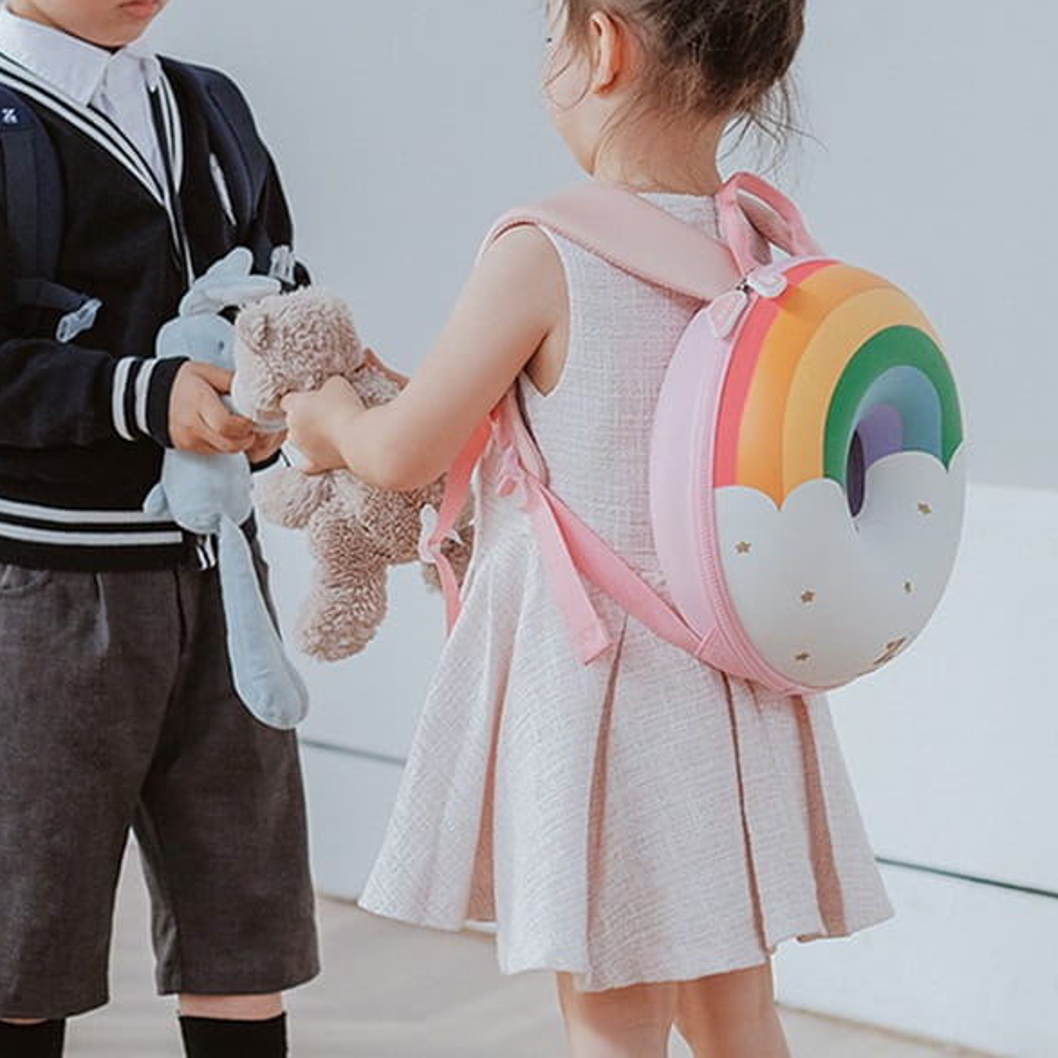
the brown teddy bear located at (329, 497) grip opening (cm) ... 12
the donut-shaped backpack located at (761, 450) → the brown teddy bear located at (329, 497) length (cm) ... 33
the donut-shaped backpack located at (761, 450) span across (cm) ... 31
